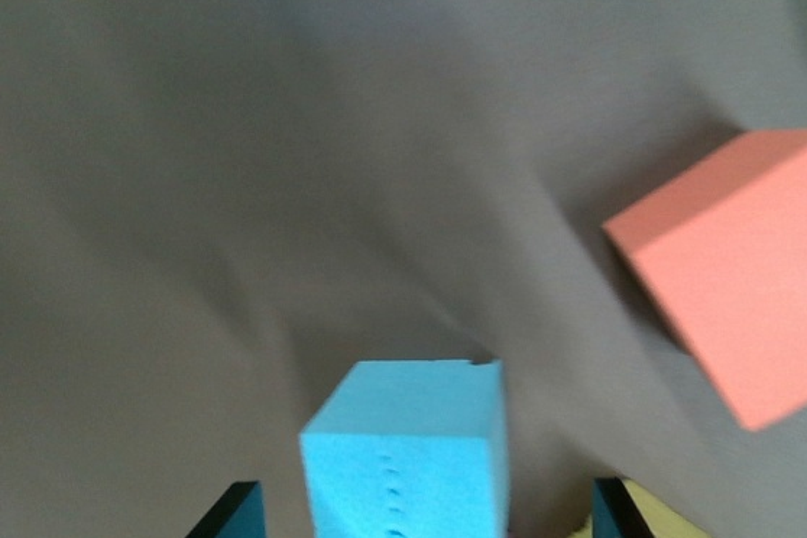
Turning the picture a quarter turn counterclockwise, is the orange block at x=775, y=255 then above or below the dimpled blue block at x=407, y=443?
Above
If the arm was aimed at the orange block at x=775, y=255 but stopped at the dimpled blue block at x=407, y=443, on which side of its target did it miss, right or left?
Left
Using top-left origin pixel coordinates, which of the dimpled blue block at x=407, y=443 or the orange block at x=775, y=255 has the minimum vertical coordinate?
The orange block
